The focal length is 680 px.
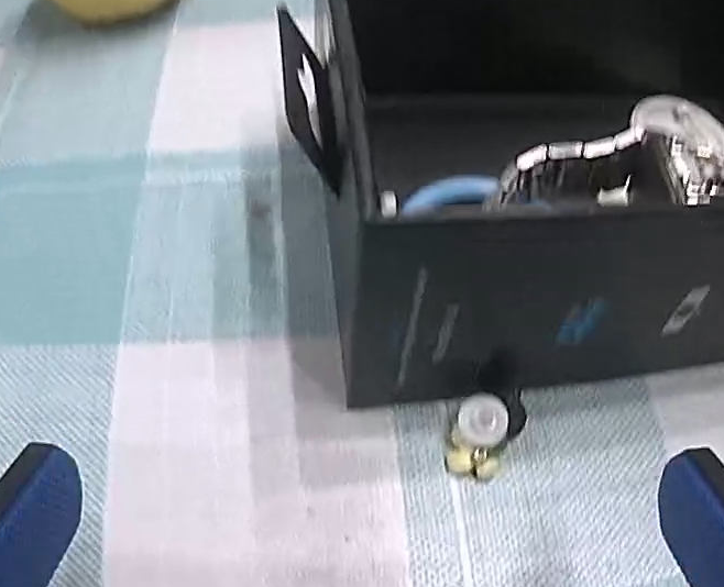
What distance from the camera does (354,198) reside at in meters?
0.113

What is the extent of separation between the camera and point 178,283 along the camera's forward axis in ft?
0.601

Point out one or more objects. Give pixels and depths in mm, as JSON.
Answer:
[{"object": "small yellow-and-white trinket", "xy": [483, 436], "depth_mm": 151}, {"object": "checked table", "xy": [169, 287], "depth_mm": 182}]

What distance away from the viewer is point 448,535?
147mm

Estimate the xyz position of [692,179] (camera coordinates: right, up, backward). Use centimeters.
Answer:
(8.4, 2.8, -15.6)

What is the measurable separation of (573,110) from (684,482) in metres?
0.165

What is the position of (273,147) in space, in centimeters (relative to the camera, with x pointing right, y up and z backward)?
(-2.9, 4.7, -21.4)

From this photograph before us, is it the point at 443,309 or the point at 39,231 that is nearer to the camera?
the point at 443,309

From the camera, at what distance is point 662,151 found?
0.538 ft

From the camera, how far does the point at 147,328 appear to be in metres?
0.174

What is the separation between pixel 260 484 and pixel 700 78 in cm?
21.4

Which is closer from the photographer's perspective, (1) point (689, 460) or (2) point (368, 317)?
(1) point (689, 460)

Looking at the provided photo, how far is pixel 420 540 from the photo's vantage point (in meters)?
0.147

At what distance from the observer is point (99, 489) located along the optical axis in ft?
0.487

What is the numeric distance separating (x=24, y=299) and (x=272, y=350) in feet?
0.244

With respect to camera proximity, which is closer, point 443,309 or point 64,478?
point 64,478

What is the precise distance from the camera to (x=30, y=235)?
7.46 inches

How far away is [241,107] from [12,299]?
0.332 ft
